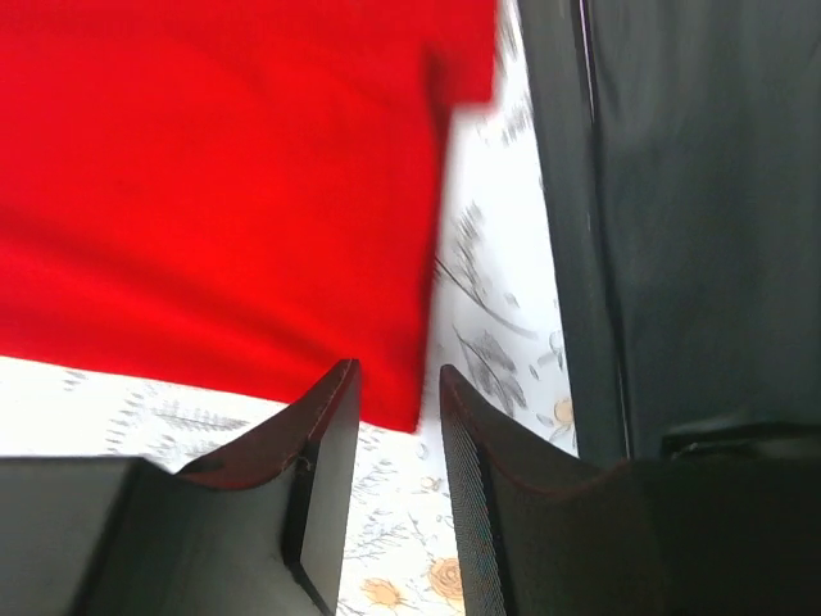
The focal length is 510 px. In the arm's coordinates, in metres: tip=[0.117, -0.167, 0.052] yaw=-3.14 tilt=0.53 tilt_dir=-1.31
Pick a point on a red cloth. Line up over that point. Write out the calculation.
Red cloth: at (221, 166)
Going straight down, the gripper lands at: (413, 323)
Error right in the image ≈ -0.067 m
Error up in the image ≈ 0.055 m
Image right, in the arm's axes = (cos(yaw), sin(yaw)) = (cos(-3.14), sin(-3.14)) = (-1.000, -0.002)
Image up, in the arm's axes = (-sin(yaw), cos(yaw)) = (0.002, -1.000)
Move = error right × image right + error up × image up = -0.067 × (-1.000, -0.002) + 0.055 × (0.002, -1.000) = (0.067, -0.055) m
New position = tip + move = (0.117, -0.167) + (0.067, -0.055) = (0.184, -0.222) m
Distance to move = √(0.067² + (-0.055)²) = 0.087 m
Lined up before moving (within 0.02 m)? 0.087 ≥ 0.02, so no
